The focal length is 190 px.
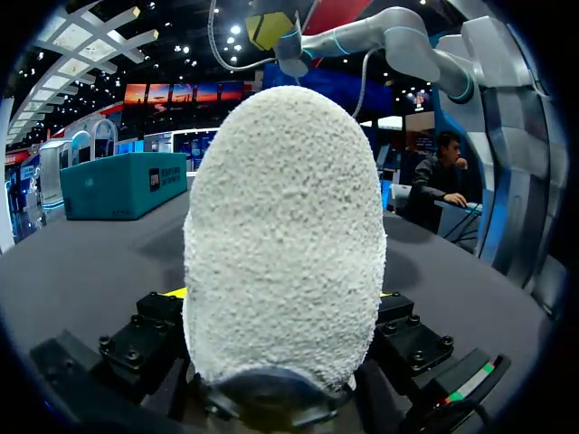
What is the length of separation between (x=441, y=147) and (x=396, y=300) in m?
1.561

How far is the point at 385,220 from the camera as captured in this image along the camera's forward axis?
0.387 m

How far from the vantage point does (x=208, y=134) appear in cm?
488.5

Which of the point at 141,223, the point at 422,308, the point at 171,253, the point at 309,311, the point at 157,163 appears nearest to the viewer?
the point at 309,311

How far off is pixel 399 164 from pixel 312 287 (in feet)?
17.451

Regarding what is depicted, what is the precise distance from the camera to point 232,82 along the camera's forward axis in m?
4.471

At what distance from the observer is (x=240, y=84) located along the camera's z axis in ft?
14.932

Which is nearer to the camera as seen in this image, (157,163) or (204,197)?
(204,197)

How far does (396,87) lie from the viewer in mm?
3815

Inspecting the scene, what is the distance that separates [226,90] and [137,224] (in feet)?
18.926

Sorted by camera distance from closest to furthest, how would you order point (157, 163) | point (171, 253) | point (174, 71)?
point (171, 253), point (157, 163), point (174, 71)

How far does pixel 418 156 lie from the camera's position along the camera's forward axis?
3.710 m

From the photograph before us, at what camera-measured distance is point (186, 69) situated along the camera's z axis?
3.773 m

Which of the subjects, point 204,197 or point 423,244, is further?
point 423,244

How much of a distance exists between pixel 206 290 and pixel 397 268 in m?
0.222

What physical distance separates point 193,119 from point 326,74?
4.103 metres

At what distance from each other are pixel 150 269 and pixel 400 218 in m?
0.492

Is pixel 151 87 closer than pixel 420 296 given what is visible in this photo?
No

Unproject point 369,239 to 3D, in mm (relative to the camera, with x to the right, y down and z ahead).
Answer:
(27, 7, 55)

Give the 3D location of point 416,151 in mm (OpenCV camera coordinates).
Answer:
(3325, -1629, 3741)

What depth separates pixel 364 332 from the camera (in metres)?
0.049

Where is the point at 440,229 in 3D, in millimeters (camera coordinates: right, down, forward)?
(942, 76, 866)

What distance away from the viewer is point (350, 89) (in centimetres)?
215.5
